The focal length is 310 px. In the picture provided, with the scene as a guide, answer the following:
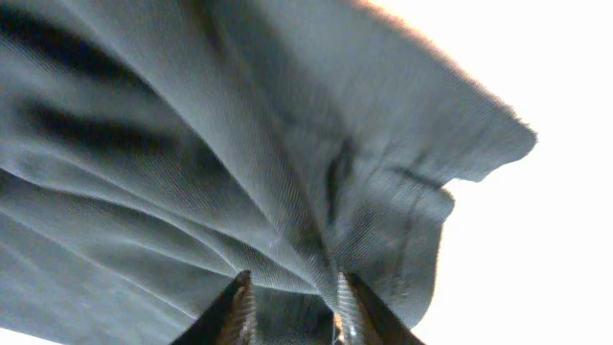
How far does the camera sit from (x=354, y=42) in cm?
9.9

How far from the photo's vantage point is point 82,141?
0.12 m

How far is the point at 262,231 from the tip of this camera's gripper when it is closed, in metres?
0.04

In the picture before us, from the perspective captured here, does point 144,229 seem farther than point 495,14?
Yes

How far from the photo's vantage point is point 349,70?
0.10 meters

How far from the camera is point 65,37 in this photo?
11.2cm

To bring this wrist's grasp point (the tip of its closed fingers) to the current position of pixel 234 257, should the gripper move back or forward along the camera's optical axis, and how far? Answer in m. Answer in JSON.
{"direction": "forward", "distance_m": 0.047}

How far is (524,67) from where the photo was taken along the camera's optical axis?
10.0 cm

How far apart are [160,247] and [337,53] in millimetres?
124

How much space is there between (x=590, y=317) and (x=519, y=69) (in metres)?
0.14

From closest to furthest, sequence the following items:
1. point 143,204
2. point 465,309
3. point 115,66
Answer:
1. point 115,66
2. point 143,204
3. point 465,309

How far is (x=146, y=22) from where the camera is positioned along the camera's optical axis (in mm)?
96

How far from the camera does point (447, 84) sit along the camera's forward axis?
0.341ft

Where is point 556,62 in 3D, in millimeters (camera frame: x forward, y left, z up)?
(98, -81, 35)

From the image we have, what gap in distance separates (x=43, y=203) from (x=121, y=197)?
4.8 centimetres

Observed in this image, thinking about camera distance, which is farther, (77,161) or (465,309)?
(465,309)

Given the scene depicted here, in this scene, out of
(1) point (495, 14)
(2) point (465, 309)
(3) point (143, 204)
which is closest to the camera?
(1) point (495, 14)

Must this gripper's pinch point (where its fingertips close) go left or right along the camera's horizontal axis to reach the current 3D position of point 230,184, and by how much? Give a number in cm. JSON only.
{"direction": "left", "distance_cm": 3.0}

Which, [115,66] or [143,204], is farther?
[143,204]

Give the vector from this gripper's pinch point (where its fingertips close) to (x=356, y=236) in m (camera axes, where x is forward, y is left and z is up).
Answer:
(0.034, -0.022, 0.008)

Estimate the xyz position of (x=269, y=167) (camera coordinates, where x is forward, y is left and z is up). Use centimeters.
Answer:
(11.5, 1.3, 0.2)

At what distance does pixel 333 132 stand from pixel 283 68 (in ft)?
0.10

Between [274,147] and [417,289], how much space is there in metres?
0.10

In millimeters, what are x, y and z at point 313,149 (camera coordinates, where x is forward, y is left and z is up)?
(117, -4, 8)

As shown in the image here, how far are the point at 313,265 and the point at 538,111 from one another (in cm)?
10.0

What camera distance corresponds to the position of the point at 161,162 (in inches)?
4.92

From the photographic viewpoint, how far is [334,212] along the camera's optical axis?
125mm
